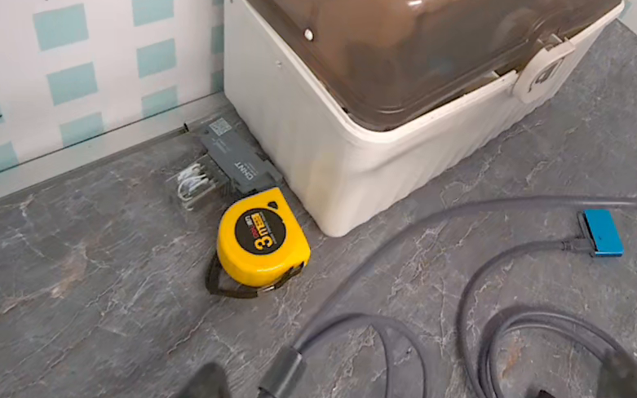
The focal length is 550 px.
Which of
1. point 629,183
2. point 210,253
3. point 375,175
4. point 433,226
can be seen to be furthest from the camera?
point 629,183

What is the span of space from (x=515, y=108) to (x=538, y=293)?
0.148 m

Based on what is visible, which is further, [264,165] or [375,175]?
[264,165]

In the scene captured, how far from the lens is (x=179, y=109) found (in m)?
0.497

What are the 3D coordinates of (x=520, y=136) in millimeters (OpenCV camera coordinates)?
(204, -58, 524)

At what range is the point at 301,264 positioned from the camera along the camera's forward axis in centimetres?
40.5

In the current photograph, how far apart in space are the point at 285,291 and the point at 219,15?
0.211m

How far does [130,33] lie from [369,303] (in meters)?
0.254

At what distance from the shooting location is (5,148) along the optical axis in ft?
1.428

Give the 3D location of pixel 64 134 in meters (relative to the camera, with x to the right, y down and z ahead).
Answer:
(-0.190, -0.051, 0.455)

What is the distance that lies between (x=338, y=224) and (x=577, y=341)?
20.3cm

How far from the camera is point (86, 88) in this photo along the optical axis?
0.434 meters

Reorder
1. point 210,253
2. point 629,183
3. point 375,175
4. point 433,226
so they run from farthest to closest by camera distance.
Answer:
point 629,183
point 433,226
point 210,253
point 375,175

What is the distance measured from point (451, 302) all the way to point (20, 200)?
309 mm

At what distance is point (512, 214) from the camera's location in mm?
474

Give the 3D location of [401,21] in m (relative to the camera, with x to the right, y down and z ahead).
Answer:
(0.042, -0.084, 0.264)

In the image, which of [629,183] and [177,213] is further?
[629,183]

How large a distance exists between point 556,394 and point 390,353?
0.124 meters

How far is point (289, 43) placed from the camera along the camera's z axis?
1.096ft

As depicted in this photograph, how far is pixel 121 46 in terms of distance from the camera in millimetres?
420

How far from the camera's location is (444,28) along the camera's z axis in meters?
0.285

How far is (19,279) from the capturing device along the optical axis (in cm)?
38.9
